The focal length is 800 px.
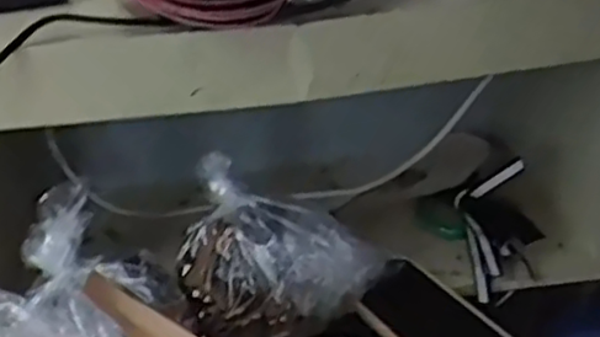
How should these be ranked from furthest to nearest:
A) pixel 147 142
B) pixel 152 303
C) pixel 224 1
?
pixel 147 142 → pixel 152 303 → pixel 224 1

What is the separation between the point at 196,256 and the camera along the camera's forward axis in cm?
66.1

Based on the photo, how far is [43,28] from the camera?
0.573 m

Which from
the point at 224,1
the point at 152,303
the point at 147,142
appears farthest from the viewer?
the point at 147,142

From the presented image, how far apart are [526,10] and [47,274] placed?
1.398 ft

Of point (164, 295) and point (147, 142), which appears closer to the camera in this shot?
point (164, 295)

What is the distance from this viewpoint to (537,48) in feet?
2.301

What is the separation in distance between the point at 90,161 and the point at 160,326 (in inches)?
15.14

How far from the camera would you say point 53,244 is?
2.055ft

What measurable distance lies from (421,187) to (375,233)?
0.462 feet

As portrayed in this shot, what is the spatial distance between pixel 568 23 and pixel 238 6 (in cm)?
28.9

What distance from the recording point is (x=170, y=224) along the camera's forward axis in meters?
0.855

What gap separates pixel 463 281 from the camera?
708 mm

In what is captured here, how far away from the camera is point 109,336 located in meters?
0.570

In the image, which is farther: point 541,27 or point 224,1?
point 541,27

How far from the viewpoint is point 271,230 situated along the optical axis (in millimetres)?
647

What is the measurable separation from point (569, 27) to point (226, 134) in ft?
1.151

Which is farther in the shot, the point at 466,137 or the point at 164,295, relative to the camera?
the point at 466,137

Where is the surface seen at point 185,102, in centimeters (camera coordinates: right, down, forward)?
(-8.6, -4.9, 60.5)

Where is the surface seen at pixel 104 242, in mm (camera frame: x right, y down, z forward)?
(-205, 78, 839)

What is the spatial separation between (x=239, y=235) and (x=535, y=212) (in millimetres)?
357

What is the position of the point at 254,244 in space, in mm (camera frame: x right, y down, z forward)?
(-37, 61, 645)

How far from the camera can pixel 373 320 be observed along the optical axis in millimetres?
667
